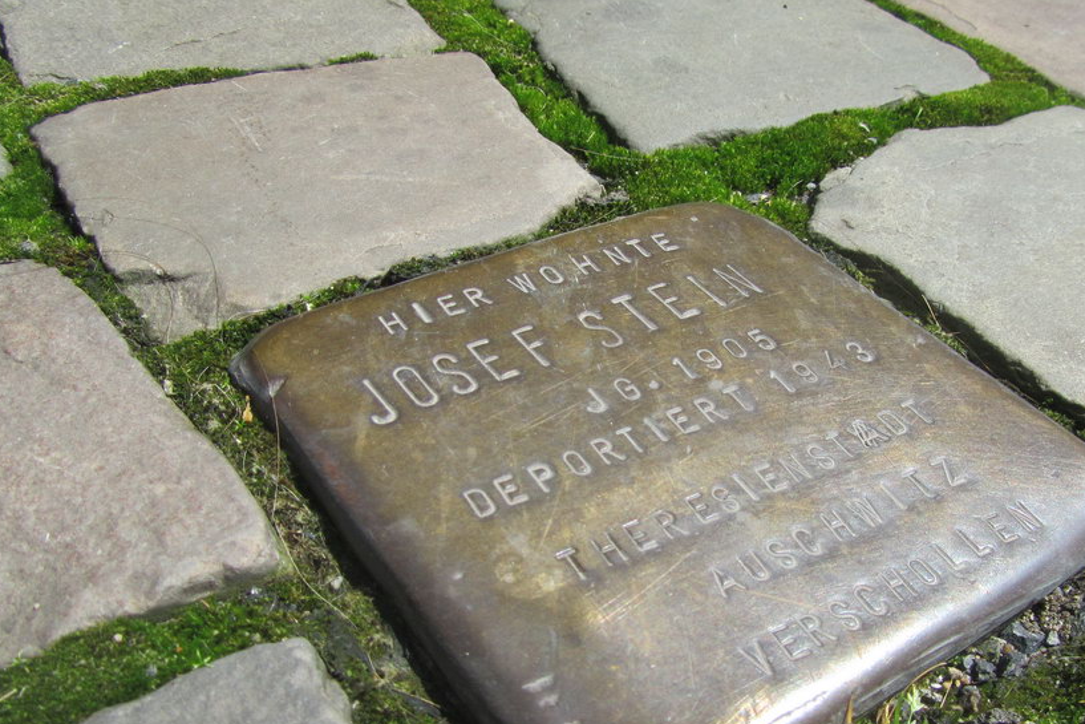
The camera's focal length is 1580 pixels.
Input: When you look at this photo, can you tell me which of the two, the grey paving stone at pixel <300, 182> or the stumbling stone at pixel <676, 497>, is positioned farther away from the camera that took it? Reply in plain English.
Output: The grey paving stone, it's more distant.
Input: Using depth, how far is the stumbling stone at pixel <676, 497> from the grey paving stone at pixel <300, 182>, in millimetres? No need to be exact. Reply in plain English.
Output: They're about 104 mm apart.
